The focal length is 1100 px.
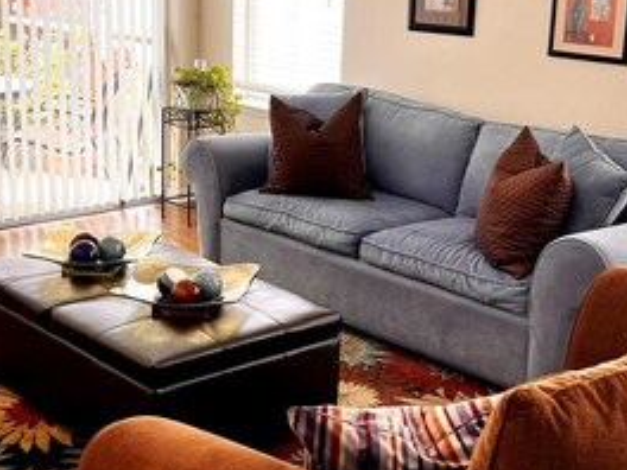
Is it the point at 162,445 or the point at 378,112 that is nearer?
the point at 162,445

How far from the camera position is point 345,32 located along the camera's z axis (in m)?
5.41

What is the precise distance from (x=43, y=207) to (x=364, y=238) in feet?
7.64

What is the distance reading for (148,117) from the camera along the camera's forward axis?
6.20m

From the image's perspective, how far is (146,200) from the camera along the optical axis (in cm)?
630

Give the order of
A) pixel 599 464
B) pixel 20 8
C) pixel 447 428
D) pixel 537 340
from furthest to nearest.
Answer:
1. pixel 20 8
2. pixel 537 340
3. pixel 447 428
4. pixel 599 464

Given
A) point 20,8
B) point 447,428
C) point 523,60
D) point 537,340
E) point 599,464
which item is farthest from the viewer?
point 20,8

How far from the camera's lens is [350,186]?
4681mm

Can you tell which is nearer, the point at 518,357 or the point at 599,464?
the point at 599,464

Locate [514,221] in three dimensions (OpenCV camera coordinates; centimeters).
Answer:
(70, -5, 380)

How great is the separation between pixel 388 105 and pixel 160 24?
1783mm

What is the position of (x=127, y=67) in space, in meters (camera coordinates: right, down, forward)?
(-1.02, -0.92, 5.99)

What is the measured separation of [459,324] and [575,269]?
60cm

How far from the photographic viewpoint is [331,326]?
10.9 ft

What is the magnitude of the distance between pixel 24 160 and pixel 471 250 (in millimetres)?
2751

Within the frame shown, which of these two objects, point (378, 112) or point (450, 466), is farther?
point (378, 112)

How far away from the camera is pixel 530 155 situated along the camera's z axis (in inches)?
158

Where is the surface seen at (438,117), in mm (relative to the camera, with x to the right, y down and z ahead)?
(540, -510, 4717)

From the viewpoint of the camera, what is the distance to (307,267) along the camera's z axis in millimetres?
4434

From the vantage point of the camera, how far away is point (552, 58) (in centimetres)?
450

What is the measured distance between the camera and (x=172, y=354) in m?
2.97

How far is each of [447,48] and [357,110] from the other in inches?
20.4

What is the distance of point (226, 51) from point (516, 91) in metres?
2.01
